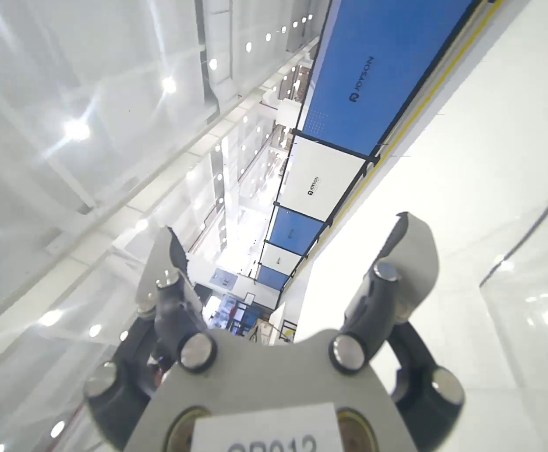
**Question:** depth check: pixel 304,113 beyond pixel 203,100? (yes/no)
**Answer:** No.

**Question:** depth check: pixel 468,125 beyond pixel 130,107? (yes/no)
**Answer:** No.

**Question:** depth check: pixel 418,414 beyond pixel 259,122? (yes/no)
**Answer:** No.

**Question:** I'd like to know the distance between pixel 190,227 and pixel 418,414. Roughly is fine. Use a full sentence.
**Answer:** The Euclidean distance from pixel 190,227 to pixel 418,414 measures 5.3 m.

